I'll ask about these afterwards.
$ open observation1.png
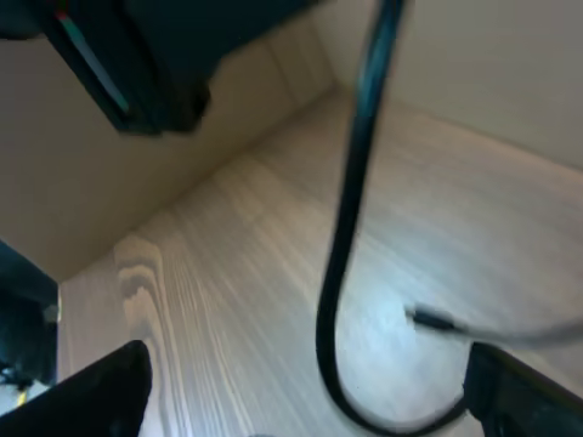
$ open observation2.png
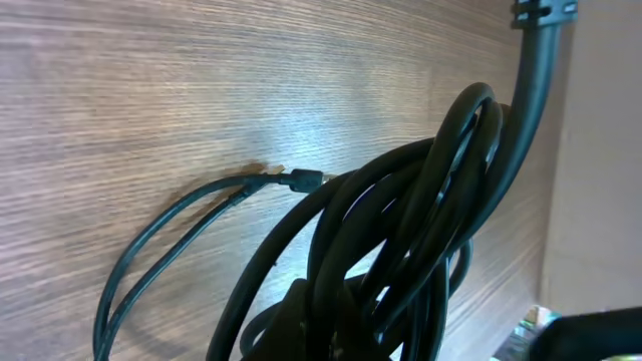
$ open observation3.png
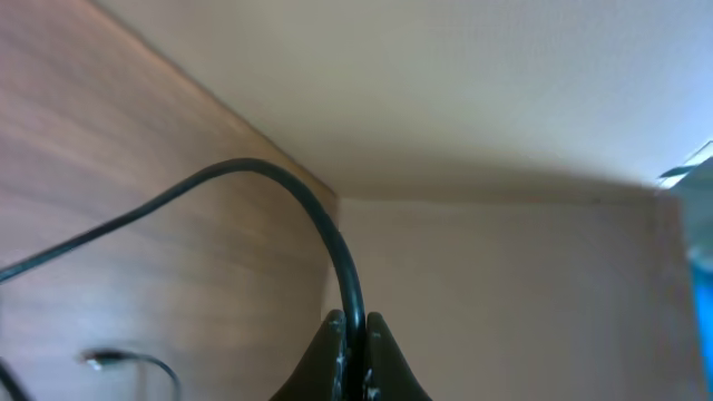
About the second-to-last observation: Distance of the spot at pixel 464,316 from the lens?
48.5 centimetres

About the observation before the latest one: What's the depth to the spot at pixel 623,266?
62.1 centimetres

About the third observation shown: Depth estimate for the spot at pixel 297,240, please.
82.7 centimetres

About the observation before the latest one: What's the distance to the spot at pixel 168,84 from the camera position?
17.6 centimetres

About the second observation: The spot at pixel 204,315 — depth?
21.2 centimetres

